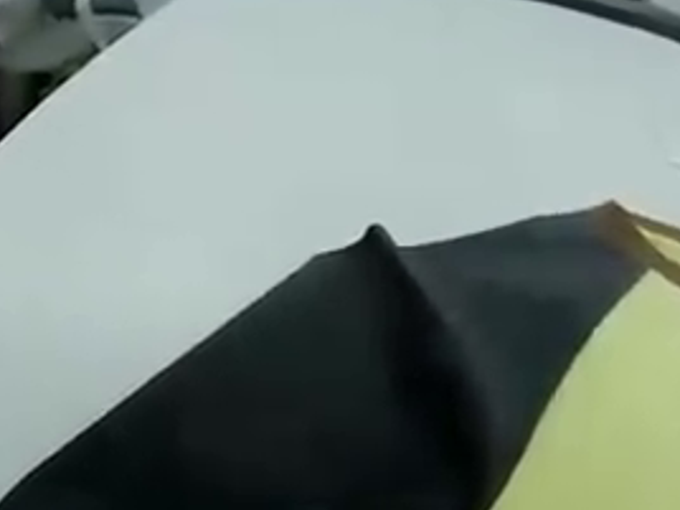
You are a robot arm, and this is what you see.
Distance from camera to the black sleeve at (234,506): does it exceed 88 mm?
yes
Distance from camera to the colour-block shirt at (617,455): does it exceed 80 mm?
yes
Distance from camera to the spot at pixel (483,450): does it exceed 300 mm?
no
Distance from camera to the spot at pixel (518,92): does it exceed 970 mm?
no
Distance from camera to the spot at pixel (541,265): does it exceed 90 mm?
yes
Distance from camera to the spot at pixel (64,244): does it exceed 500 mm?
no
